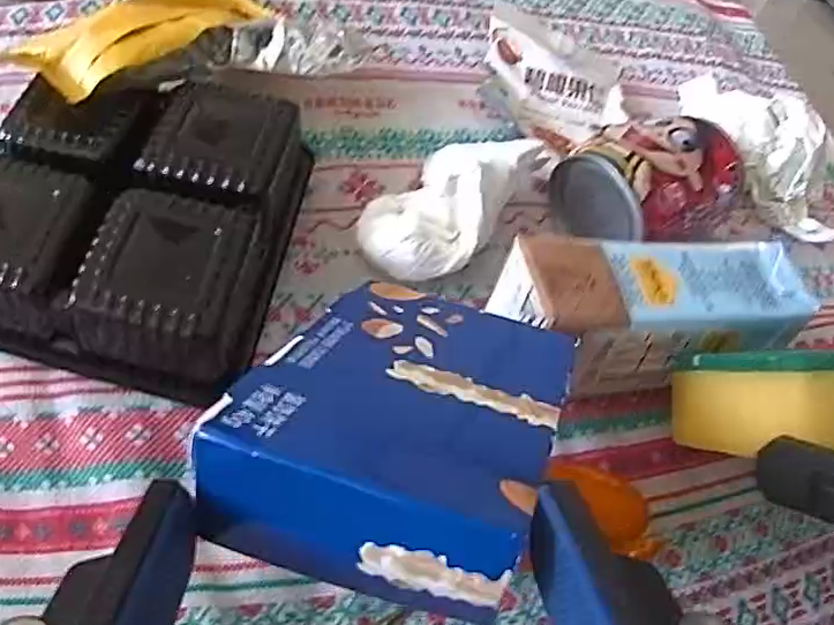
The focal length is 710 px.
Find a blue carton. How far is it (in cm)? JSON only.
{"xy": [387, 453], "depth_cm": 11.2}
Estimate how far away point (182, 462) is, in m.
0.200
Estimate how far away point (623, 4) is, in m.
0.389
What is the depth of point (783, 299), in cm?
21.8
